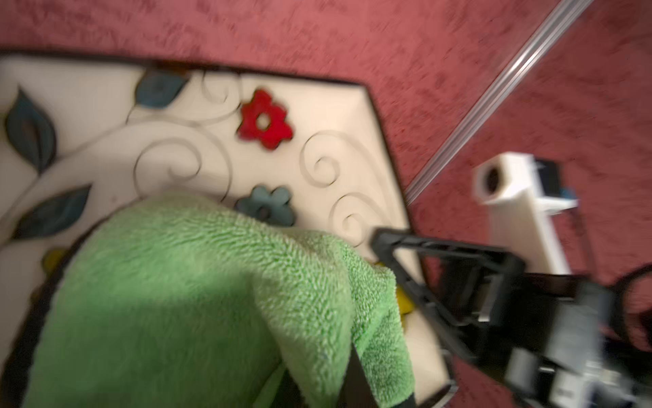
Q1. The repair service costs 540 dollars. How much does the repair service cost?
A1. 540 dollars

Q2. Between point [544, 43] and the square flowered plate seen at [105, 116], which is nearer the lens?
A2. The square flowered plate seen at [105, 116].

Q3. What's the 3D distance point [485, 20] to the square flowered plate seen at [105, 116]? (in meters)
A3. 0.588 m.

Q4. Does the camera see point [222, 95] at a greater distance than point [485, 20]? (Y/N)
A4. N.

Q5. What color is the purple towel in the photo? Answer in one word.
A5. Green

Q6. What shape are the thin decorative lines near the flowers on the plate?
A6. They curl into spirals.

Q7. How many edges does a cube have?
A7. 12 edges

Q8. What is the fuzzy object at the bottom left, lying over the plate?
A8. A terry cloth or towel

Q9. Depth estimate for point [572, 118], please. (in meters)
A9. 0.483 m.

